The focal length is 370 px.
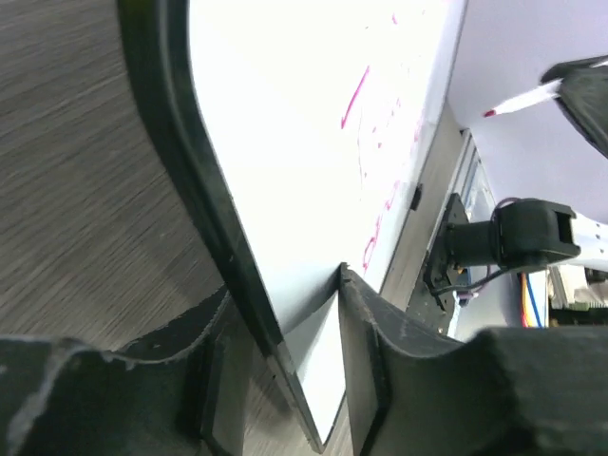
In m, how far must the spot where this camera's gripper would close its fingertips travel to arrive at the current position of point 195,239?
0.099

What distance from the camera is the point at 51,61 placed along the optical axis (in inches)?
6.97

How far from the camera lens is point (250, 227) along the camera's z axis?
81 mm

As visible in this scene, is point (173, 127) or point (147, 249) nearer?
point (173, 127)

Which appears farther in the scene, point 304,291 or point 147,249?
point 147,249

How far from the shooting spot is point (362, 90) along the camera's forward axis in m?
0.132

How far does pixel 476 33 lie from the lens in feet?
2.010

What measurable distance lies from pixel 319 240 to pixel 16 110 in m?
0.149

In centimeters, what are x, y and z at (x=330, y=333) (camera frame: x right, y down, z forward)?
(1.2, 4.7, 17.1)

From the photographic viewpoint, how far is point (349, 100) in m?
0.122

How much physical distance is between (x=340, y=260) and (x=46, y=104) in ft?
0.506

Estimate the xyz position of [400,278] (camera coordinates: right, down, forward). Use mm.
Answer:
(108, 55, 421)

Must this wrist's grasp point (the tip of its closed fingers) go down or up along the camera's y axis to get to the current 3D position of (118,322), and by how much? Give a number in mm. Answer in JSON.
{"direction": "down", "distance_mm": 28}

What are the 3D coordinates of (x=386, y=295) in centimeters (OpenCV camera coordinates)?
(8.5, 6.9, 39.1)

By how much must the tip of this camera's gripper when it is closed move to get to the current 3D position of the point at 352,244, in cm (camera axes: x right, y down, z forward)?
(2.5, -1.2, 2.0)

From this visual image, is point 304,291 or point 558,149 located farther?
point 558,149

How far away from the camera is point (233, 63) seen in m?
0.063

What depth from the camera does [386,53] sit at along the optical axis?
0.149 m

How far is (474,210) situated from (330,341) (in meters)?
0.578

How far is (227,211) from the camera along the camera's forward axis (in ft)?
0.235

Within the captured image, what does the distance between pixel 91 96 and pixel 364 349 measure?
18.6 centimetres

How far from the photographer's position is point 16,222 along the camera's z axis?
158mm

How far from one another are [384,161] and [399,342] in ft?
0.444

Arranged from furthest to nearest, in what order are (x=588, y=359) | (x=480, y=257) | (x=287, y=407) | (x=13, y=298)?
(x=480, y=257), (x=287, y=407), (x=13, y=298), (x=588, y=359)

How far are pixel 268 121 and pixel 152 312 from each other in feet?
0.514

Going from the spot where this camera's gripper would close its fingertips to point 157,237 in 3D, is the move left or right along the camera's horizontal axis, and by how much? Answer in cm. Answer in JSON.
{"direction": "left", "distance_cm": 7.9}

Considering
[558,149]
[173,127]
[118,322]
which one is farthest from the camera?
[558,149]
